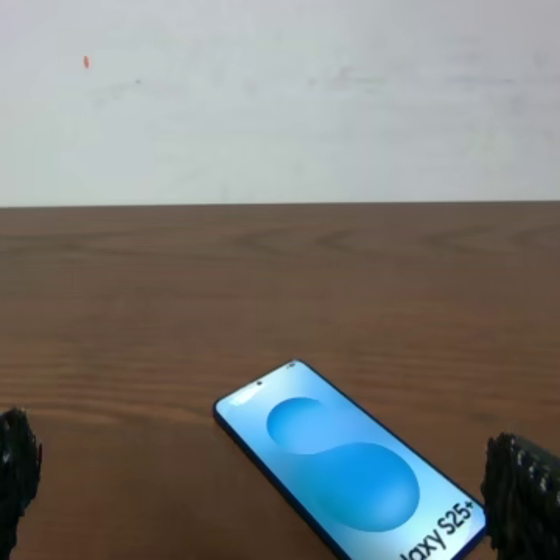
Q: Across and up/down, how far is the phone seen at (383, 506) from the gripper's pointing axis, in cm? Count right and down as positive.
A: (+6.3, +14.6)
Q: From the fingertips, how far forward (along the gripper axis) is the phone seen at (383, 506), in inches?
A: 4.4
